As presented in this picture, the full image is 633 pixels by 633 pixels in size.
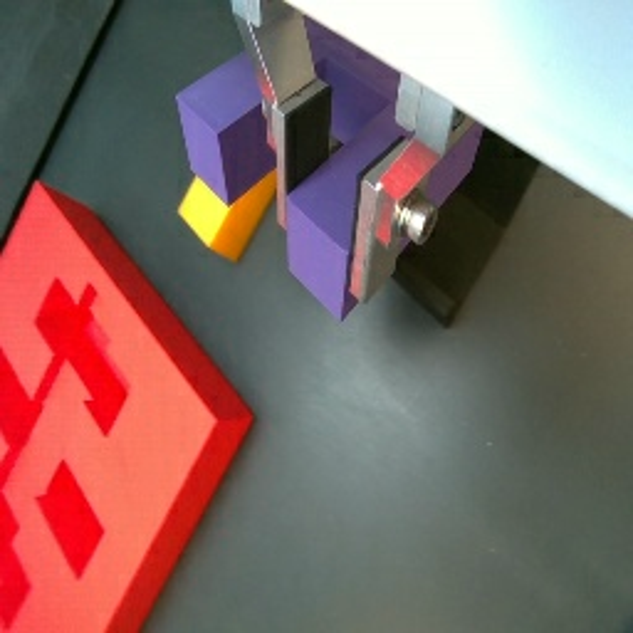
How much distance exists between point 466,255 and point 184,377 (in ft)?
0.616

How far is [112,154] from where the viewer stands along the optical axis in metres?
0.368

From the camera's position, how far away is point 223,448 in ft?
0.868

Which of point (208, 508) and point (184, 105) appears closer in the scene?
point (184, 105)

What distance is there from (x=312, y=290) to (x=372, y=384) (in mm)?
112

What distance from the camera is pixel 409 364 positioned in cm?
25.4

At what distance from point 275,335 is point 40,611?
0.220 meters

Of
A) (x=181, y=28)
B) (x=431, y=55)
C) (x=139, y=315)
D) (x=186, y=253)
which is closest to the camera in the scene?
(x=431, y=55)

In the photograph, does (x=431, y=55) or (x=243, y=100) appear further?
(x=243, y=100)

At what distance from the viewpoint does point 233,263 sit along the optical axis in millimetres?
308

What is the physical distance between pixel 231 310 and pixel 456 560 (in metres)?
0.202

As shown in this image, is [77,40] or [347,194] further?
[77,40]

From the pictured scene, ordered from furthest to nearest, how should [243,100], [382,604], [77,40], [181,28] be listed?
[77,40], [181,28], [382,604], [243,100]

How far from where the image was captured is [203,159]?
189 millimetres

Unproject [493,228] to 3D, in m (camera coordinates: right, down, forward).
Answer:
(0.114, -0.042, 0.238)

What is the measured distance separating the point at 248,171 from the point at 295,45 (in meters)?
0.067

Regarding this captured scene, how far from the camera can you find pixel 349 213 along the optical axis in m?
0.150

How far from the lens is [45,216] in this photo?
0.310 metres

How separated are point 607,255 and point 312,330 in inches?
7.18

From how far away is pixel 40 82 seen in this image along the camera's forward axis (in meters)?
0.377

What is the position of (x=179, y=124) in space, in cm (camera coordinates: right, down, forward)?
(-11.5, -13.0, 34.3)

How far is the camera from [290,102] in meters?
0.138

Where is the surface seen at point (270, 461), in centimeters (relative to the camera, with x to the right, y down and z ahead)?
(-2.8, 7.7, 28.0)
